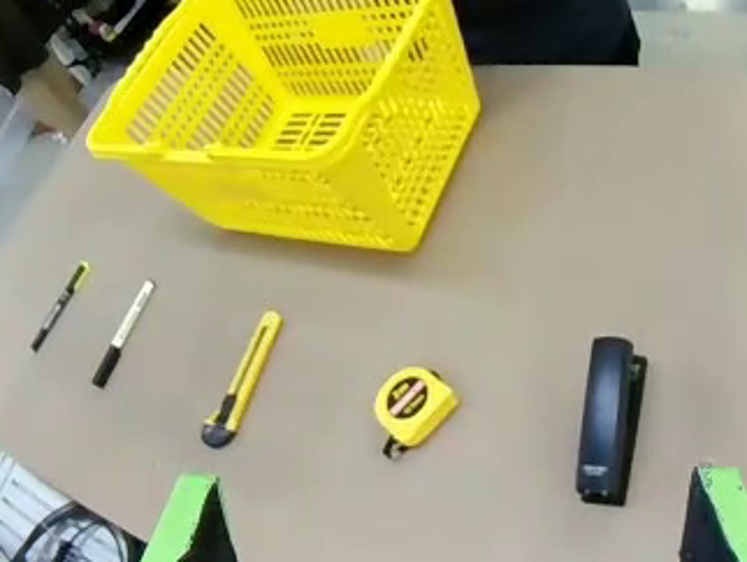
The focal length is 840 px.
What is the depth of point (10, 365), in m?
0.962
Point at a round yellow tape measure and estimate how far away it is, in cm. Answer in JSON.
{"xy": [411, 405], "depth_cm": 67.6}
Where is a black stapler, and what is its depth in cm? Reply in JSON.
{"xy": [613, 421], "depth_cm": 57.1}
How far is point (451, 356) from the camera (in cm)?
71.3
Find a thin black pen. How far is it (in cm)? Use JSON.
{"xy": [61, 305], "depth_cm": 98.7}
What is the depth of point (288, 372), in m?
0.775
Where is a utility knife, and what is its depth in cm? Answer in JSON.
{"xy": [244, 377], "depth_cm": 78.1}
